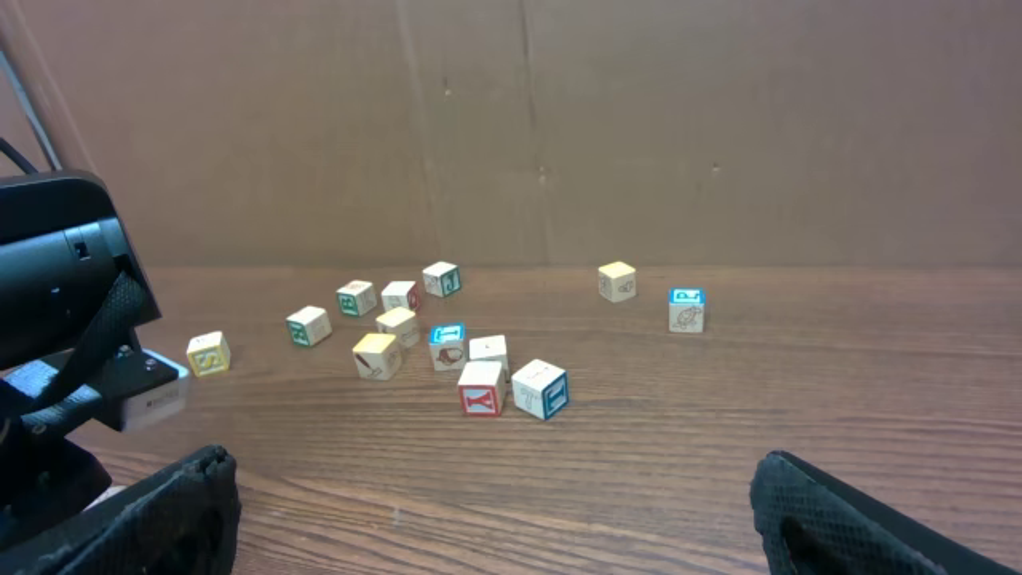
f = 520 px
The pale cube at column 540, row 377 sits 390 mm from the camera.
The breadth of the pale cube at column 540, row 377 is about 47 mm.
The range from the camera to the green-faced cube at column 441, row 277 is 595 mm.
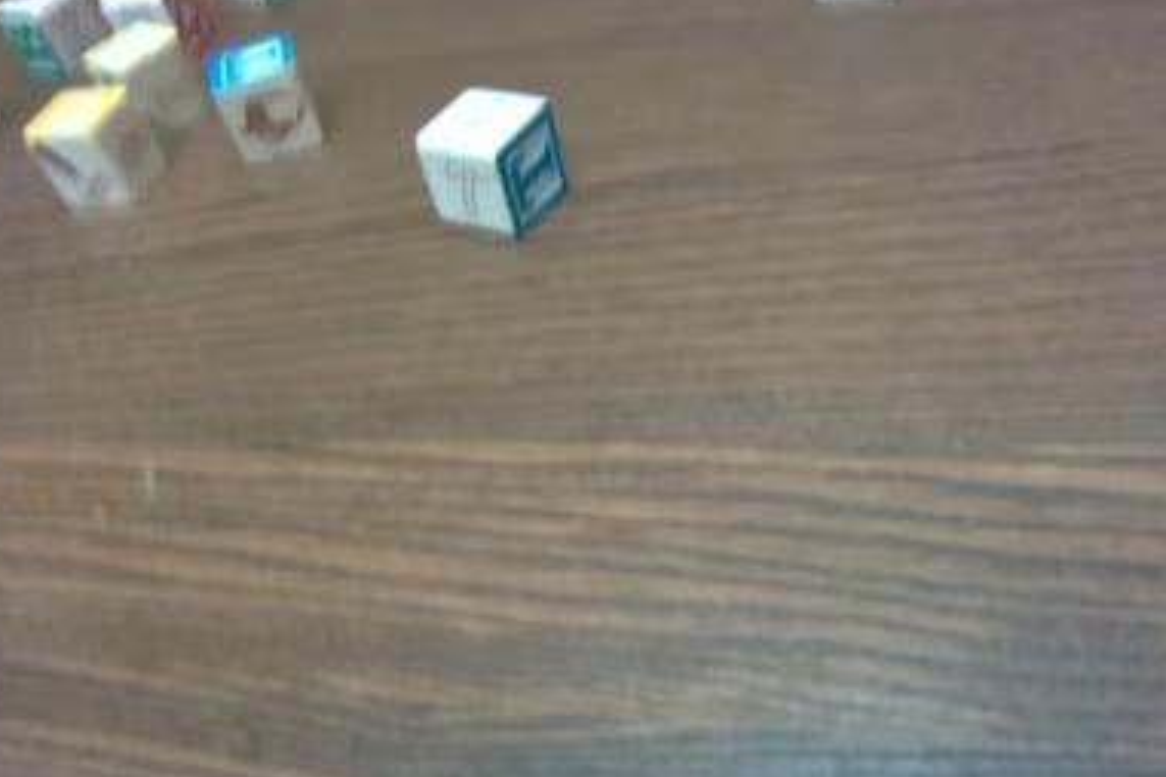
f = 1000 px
The blue-faced cube at column 491, row 148 sits 283 mm from the camera.
The breadth of the blue-faced cube at column 491, row 148 is about 42 mm.
